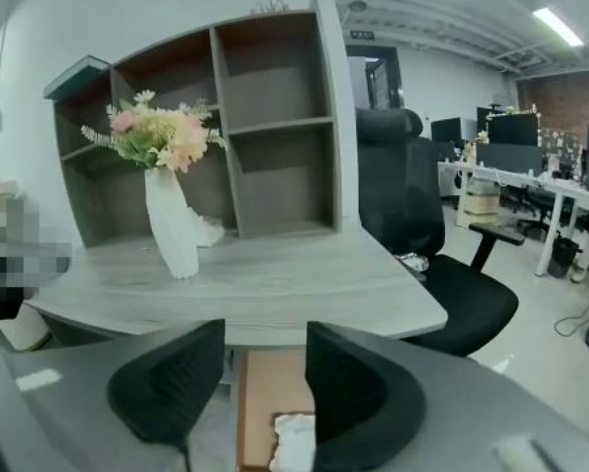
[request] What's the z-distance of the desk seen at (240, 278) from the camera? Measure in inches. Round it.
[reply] 13in
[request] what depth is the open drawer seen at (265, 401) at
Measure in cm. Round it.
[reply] 27cm
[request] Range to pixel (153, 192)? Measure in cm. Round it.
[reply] 27cm
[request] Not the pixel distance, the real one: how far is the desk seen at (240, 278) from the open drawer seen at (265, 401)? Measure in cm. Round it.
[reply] 21cm
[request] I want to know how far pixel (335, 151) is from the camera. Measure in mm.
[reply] 449mm
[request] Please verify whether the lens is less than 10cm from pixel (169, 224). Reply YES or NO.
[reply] NO
